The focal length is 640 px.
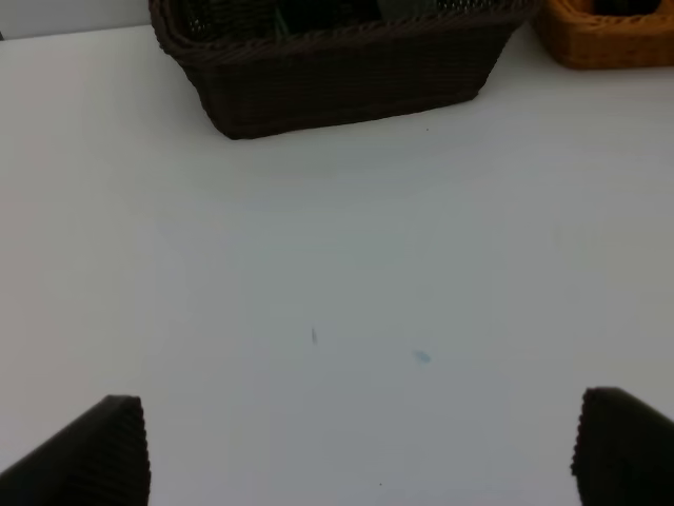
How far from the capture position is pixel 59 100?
562 millimetres

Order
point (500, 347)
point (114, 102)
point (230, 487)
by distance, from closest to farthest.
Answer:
point (230, 487) < point (500, 347) < point (114, 102)

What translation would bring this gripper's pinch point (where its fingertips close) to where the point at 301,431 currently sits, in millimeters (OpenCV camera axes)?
(-29, 76, 267)

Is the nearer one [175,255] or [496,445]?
[496,445]

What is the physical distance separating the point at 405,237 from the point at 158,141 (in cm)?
22.4

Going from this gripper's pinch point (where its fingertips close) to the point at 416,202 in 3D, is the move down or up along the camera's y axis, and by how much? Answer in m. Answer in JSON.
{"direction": "up", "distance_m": 0.073}

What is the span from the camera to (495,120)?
22.60 inches

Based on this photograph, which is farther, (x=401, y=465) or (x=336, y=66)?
(x=336, y=66)

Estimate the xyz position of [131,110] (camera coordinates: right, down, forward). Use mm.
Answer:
(-184, -128, 559)

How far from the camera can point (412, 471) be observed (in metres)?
0.38

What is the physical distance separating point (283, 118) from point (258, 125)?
2.2 centimetres

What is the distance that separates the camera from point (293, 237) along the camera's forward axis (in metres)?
0.48

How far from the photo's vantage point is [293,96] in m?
0.51

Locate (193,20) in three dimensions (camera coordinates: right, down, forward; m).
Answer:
(-0.136, -0.214, 0.583)

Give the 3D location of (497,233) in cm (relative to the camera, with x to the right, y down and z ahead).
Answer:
(11.9, -1.8, 49.4)

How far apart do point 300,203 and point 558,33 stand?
297 mm

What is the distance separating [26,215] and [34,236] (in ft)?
0.07

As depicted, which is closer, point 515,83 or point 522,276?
point 522,276

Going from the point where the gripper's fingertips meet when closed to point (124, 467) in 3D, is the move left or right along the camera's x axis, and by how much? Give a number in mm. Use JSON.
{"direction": "left", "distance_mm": 38}

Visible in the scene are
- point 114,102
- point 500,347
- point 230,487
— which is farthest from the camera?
point 114,102

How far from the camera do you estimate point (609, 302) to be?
458mm

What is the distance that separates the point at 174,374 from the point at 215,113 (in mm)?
220

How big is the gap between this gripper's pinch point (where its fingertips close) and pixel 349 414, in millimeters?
283

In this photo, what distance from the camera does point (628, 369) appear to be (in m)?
0.42

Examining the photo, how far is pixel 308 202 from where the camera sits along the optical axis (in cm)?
50.5

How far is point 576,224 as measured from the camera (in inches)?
19.81

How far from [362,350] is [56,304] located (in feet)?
0.69
